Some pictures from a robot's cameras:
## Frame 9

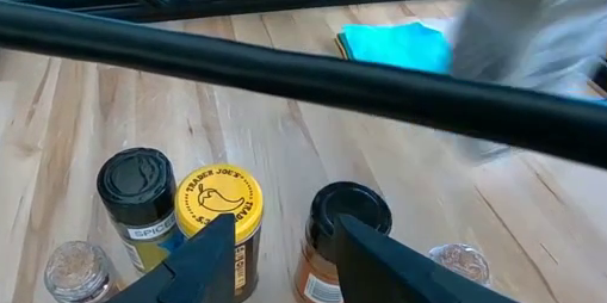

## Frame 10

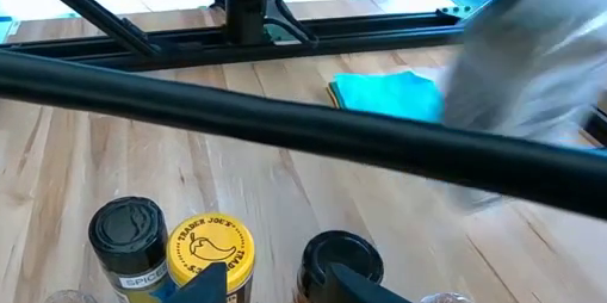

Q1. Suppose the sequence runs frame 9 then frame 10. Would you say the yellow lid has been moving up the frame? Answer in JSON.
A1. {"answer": "no"}

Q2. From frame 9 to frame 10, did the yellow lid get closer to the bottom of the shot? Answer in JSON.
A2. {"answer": "yes"}

